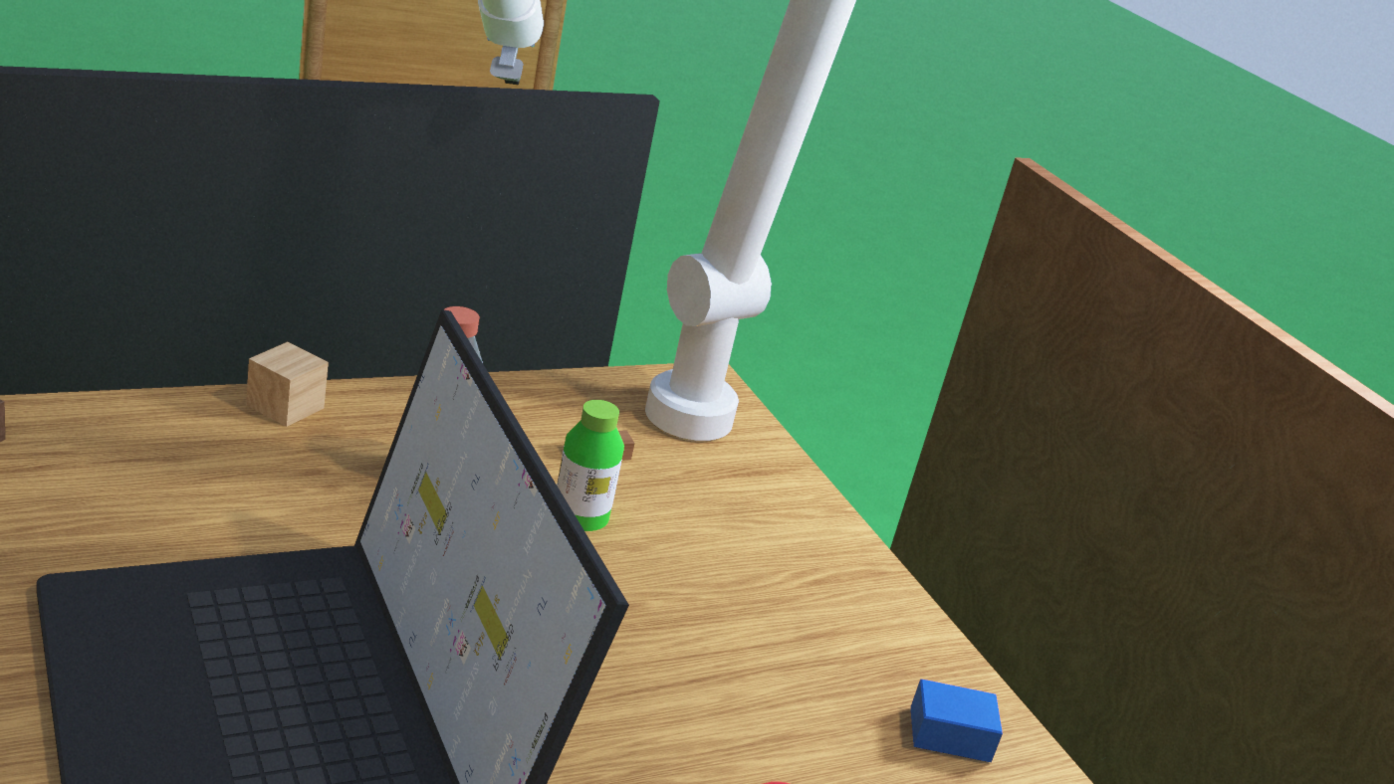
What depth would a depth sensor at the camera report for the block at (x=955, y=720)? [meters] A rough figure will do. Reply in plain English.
1.1 metres.
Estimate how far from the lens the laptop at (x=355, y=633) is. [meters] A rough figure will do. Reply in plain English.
The depth is 1.1 metres.
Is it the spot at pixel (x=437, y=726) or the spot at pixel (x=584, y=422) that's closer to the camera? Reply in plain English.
Going with the spot at pixel (x=437, y=726).
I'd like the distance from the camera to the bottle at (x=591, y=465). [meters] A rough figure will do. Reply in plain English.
It's roughly 1.2 metres from the lens.
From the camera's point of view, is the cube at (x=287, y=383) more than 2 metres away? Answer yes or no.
no
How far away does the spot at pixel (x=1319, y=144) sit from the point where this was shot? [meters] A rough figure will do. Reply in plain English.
Close to 5.5 metres.
